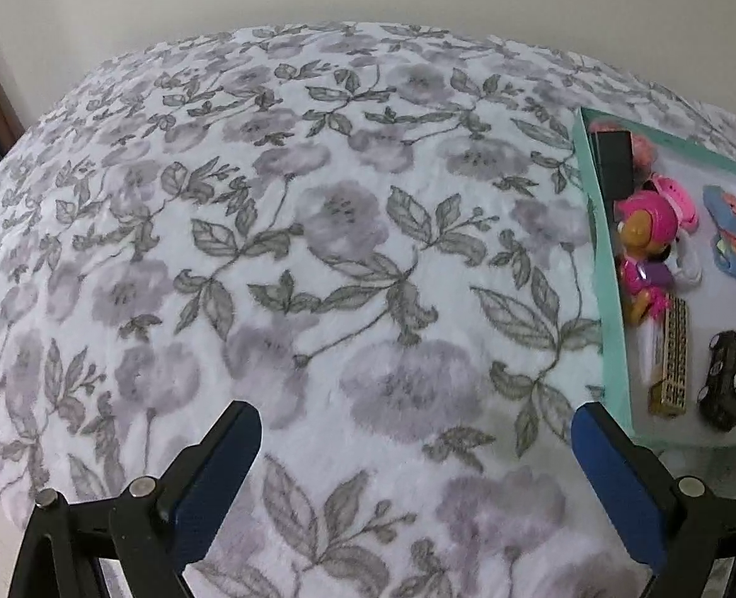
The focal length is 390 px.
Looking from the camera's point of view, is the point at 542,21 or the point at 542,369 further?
the point at 542,21

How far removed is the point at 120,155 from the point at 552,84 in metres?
0.49

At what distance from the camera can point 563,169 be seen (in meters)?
0.28

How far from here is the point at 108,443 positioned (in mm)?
189

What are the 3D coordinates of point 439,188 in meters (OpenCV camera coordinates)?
(0.051, -0.081, 0.272)

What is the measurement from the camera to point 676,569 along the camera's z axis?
3.6 centimetres

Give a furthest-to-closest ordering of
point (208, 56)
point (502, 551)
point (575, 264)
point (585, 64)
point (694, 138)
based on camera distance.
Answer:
point (208, 56), point (585, 64), point (694, 138), point (575, 264), point (502, 551)

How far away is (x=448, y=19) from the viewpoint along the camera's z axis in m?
0.44

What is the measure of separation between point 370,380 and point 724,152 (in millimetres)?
500

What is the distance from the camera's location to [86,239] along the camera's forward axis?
0.918ft

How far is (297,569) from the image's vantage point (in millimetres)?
153

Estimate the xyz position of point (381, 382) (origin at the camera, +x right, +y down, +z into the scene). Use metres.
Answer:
(0.007, 0.044, 0.202)

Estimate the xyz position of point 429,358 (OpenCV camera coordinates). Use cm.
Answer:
(3.3, 3.2, 20.7)

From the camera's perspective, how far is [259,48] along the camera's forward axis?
44.3 centimetres

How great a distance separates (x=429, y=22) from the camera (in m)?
0.45

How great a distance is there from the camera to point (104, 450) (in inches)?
7.33

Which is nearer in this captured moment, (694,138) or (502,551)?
(502,551)

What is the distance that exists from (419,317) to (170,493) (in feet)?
0.56

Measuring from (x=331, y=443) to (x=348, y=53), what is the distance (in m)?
0.43

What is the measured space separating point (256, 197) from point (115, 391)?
0.568 ft

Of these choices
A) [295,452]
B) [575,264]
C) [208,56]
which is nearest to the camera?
[295,452]

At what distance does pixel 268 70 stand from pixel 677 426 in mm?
520

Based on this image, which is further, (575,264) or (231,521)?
(575,264)
